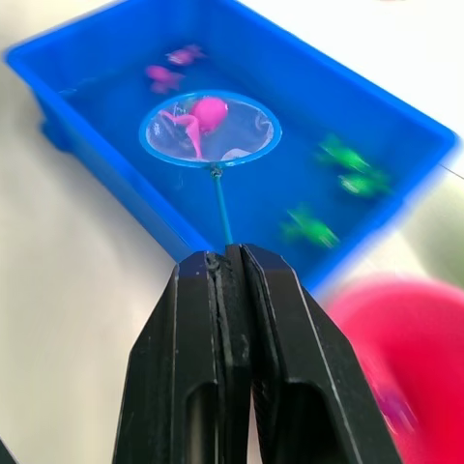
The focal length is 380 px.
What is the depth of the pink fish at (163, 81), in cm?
34.6
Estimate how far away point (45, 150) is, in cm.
34.4
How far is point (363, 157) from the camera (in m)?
0.310
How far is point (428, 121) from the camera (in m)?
0.267
